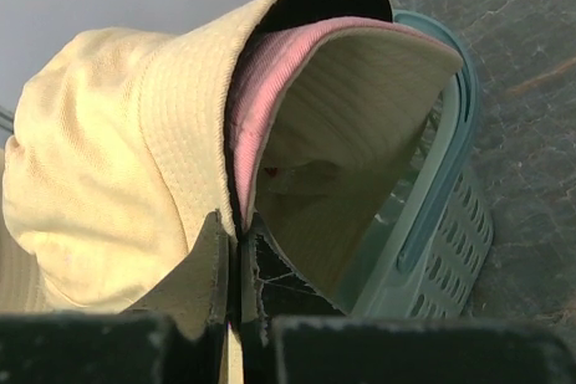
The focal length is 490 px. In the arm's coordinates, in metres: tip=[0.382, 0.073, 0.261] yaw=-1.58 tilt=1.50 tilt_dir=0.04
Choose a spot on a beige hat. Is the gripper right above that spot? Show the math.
Beige hat: pixel (126, 148)
Spot straight below the gripper: (237, 226)
Gap right in the image ≈ -0.034 m
Gap up in the image ≈ 0.033 m
Image right, in the arm's axes = (cos(yaw), sin(yaw)) = (cos(-1.58), sin(-1.58)) = (-0.009, -1.000)
Image up, in the arm's axes = (-sin(yaw), cos(yaw)) = (1.000, -0.009)
Move = gap right × image right + gap up × image up = -0.034 × (-0.009, -1.000) + 0.033 × (1.000, -0.009) = (0.033, 0.034) m
New position = tip + move = (0.382, 0.073) + (0.033, 0.034) = (0.415, 0.107) m
Length of the move = √(0.033² + 0.034²) = 0.047 m
Lined up (within 0.02 m)? 0.047 ≥ 0.02, so no
